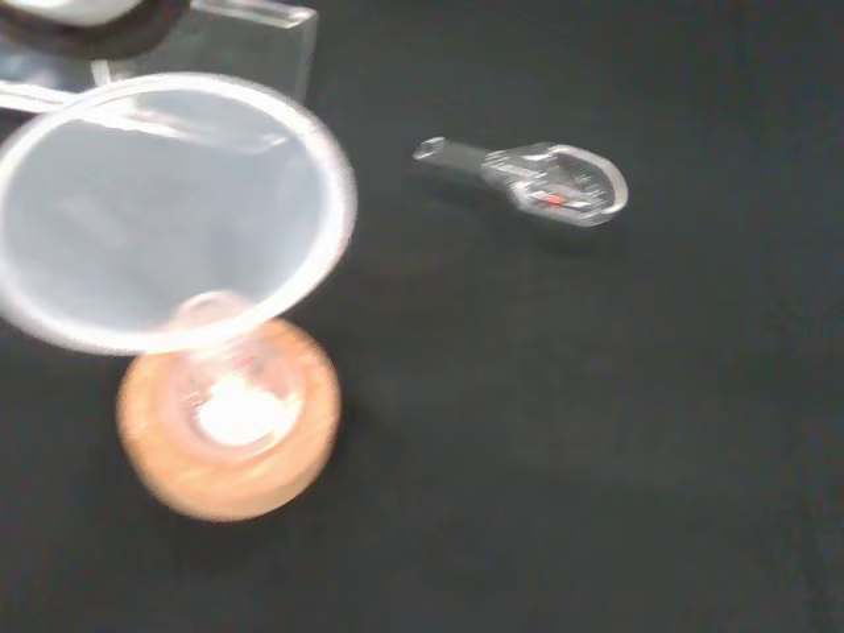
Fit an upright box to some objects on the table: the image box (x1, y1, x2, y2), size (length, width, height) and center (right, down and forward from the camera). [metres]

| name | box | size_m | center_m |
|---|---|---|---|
| round wooden base | [117, 319, 340, 521] | [0.081, 0.066, 0.033] | [-0.072, 0.045, 0.317] |
| clear plastic scoop | [414, 137, 628, 227] | [0.108, 0.031, 0.023] | [0.052, -0.072, 0.414] |

